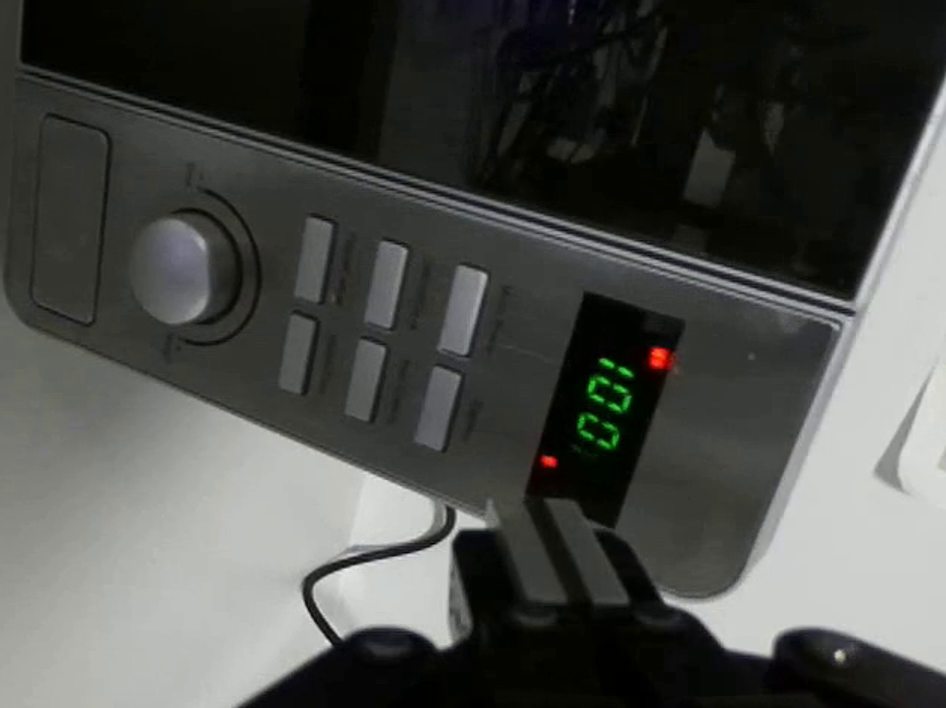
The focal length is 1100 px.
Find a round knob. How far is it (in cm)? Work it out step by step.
Position in the image: (182, 269)
Edge pixels: (171, 213), (197, 326)
Span in pixels = sqrt((197 - 171)^2 + (326 - 213)^2) = 116 px
Real span: about 3.2 cm
Depth = focal length * real span / span in pixels = 1100 * 3.2 / 116 = 30.3 cm
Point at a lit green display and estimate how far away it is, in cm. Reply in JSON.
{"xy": [607, 407], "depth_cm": 26.8}
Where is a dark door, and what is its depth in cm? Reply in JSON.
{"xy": [502, 71], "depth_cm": 25.6}
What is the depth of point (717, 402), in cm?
25.3
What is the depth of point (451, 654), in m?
0.131
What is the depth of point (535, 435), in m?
0.280
